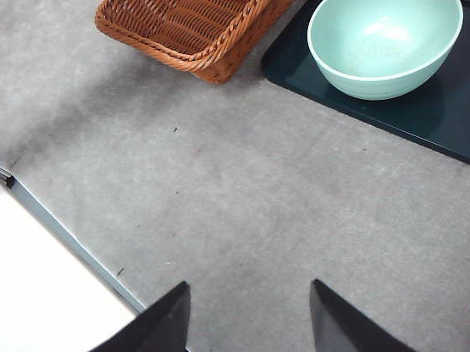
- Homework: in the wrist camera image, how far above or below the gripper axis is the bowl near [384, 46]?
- About 78mm up.
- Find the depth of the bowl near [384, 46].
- About 370mm from the camera.
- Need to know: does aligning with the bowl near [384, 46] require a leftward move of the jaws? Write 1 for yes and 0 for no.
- 0
